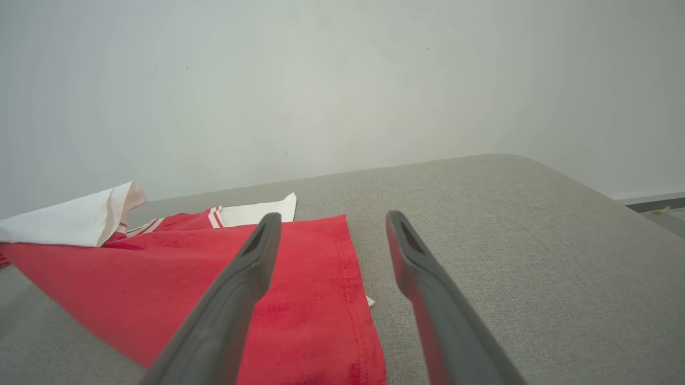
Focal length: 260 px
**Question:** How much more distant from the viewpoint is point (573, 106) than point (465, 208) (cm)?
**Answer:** approximately 31 centimeters

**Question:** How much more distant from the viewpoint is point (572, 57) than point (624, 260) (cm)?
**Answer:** approximately 36 centimeters

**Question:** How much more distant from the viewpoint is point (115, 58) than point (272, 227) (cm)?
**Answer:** approximately 50 centimeters

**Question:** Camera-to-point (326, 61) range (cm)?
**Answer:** approximately 60 centimeters

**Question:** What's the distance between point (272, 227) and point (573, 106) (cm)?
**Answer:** approximately 86 centimeters

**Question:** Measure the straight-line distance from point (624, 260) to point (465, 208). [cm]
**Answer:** approximately 15 centimeters

